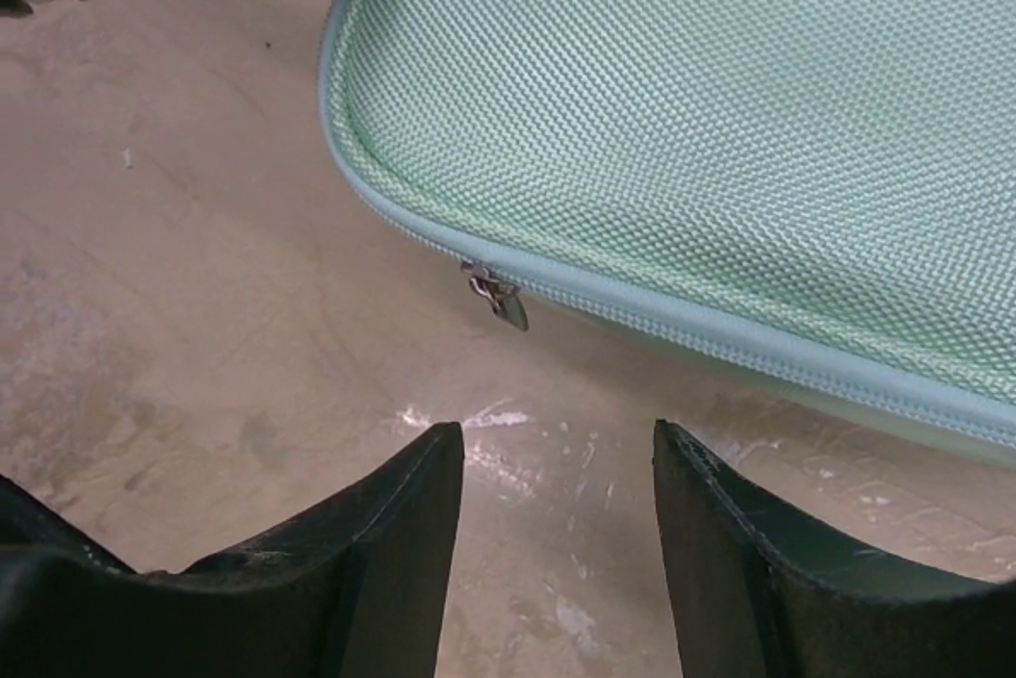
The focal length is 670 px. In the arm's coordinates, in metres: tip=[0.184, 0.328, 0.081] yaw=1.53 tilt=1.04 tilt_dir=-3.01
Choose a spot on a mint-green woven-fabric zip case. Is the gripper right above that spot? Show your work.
Mint-green woven-fabric zip case: pixel (794, 159)
Where the gripper would land: (614, 444)
Gap right in the image ≈ 0.052 m
Gap up in the image ≈ 0.047 m
Image right, in the arm's axes = (cos(yaw), sin(yaw)) = (cos(1.53), sin(1.53)) = (0.041, 0.999)
Image up, in the arm's axes = (-sin(yaw), cos(yaw)) = (-0.999, 0.041)
Move = gap right × image right + gap up × image up = 0.052 × (0.041, 0.999) + 0.047 × (-0.999, 0.041) = (-0.045, 0.054) m
Target = tip + move = (0.184, 0.328) + (-0.045, 0.054) = (0.139, 0.382) m
Length of the move = √((-0.045)² + 0.054²) = 0.070 m
Lined up (within 0.02 m)? 0.070 ≥ 0.02, so no
